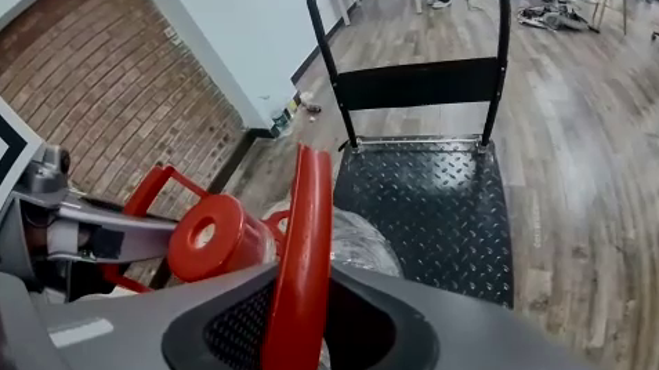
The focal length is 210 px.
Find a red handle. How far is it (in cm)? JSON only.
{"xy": [296, 322], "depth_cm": 7.1}
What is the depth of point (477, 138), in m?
0.616
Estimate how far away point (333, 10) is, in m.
2.227
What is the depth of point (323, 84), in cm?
158.8
